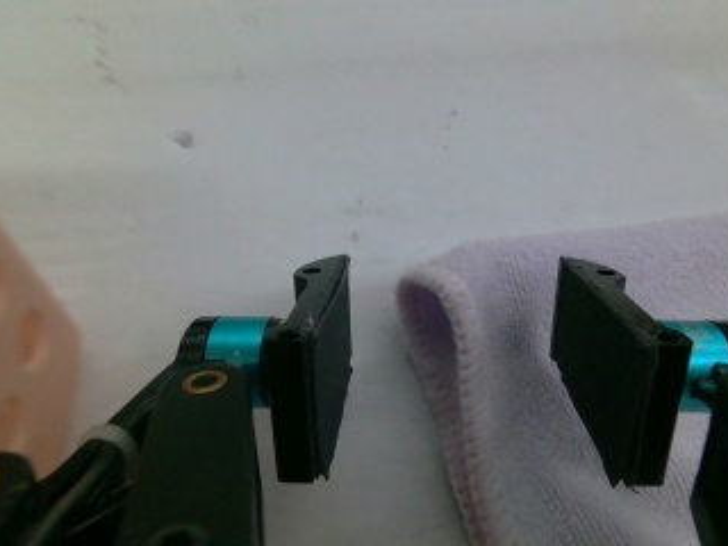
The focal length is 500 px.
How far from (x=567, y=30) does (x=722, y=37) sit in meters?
0.078

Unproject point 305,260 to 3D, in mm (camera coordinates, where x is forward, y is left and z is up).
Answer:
(127, 14, 3)

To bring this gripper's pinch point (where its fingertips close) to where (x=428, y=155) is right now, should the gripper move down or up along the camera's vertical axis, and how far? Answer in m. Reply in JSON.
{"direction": "up", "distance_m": 0.043}

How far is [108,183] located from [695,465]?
0.151 meters

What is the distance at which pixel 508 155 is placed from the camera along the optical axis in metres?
0.154

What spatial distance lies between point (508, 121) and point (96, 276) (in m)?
0.130

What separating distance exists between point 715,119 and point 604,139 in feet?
0.174

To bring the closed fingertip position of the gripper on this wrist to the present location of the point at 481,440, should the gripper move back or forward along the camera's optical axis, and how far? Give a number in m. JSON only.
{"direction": "back", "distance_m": 0.028}

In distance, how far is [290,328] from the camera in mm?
72

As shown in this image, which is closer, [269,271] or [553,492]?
[553,492]

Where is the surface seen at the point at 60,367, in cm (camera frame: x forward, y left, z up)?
(9.8, 5.7, -1.8)

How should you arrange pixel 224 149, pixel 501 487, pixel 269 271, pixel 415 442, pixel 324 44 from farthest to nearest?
pixel 324 44 → pixel 224 149 → pixel 269 271 → pixel 415 442 → pixel 501 487

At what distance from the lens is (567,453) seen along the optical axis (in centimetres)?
8.6

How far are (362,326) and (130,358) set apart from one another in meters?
0.050

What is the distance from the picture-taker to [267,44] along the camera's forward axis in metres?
0.175

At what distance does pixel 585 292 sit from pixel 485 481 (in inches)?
1.45

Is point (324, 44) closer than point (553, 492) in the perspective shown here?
No

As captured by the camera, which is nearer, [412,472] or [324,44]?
[412,472]

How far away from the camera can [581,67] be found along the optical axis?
7.29 inches

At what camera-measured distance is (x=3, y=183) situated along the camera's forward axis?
13.4 cm

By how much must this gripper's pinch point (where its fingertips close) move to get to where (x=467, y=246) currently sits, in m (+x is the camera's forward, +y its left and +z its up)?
(0.018, -0.009, 0.014)

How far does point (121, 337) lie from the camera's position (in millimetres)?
113

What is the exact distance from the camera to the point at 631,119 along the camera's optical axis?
0.170 m

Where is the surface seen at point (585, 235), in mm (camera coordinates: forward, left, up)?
(136, -63, 11)

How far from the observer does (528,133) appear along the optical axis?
16.1cm

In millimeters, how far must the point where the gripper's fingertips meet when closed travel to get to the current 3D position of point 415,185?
46

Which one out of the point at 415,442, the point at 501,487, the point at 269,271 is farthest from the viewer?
the point at 269,271
